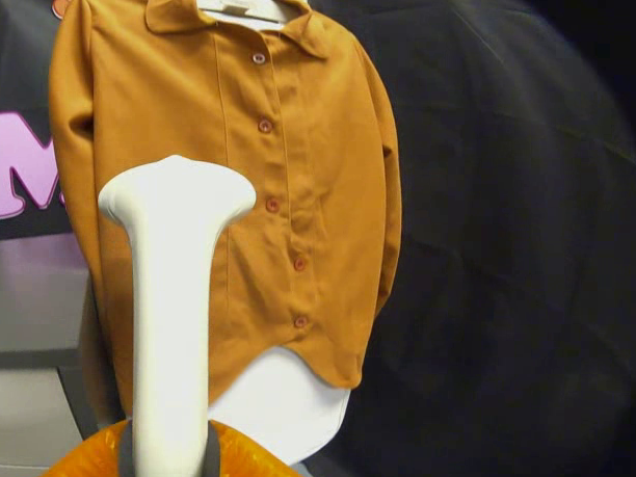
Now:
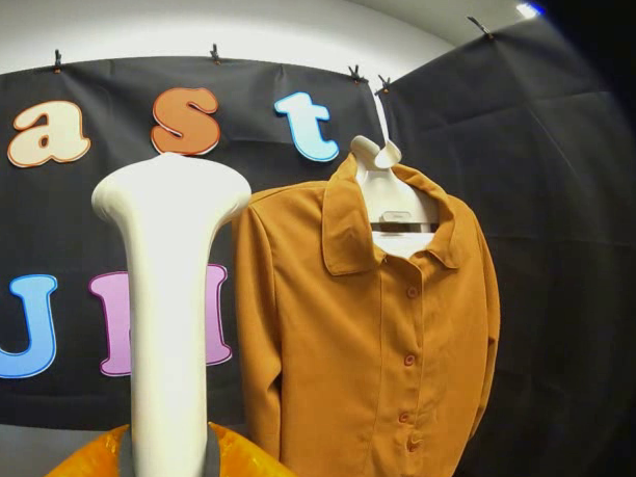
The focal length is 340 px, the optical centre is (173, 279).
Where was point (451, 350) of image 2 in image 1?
[326, 135]
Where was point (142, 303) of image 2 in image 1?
moved
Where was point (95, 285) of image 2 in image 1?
out of view
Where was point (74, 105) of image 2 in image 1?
out of view
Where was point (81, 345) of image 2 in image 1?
out of view
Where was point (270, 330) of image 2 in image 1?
[83, 79]
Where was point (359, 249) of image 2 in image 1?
[183, 12]
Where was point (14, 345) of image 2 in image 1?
out of view
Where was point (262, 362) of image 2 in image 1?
[69, 105]
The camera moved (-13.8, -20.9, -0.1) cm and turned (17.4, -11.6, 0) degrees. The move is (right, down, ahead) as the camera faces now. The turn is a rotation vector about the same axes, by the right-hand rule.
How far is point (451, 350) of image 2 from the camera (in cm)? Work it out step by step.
Same point in image 1: (326, 135)
Lens distortion: too large to triangulate
Estimated depth ≈ 35.4 cm
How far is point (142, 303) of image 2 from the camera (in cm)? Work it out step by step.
Same point in image 1: it moved, so can't triangulate
Estimated depth ≈ 13.1 cm
